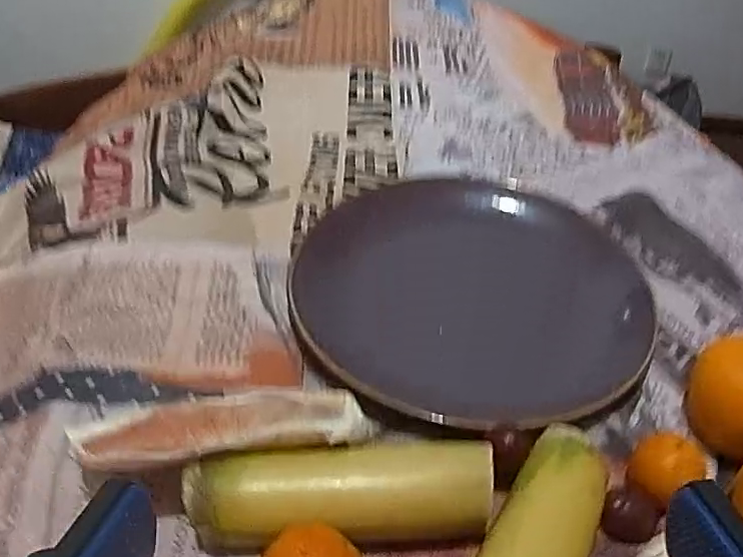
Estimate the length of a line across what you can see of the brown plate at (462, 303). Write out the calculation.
Real size ~ 19.1 cm
Edge pixels: (292, 270), (653, 339)
Apparent size = sqrt((653 - 292)**2 + (339 - 270)**2) = 368 px
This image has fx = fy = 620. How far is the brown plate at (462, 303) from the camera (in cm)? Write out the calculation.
Distance = focal length * real size / apparent size = 620 * 19.1 / 368 = 32.2 cm
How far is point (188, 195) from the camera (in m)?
0.387
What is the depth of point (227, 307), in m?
0.309
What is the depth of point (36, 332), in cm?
28.2
